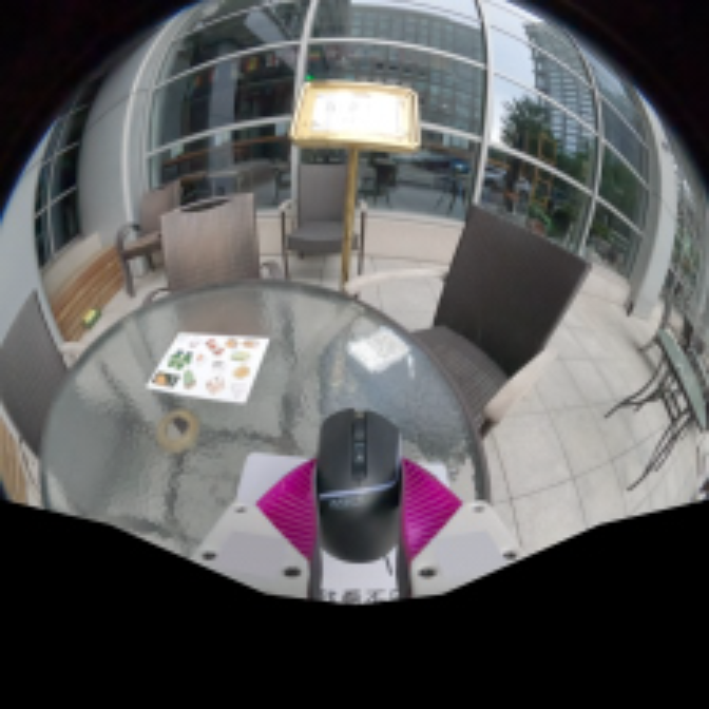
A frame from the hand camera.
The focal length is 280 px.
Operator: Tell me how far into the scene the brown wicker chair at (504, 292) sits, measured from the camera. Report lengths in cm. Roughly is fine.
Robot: 88 centimetres
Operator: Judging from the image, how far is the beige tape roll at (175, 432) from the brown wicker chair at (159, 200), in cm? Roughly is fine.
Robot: 288 centimetres
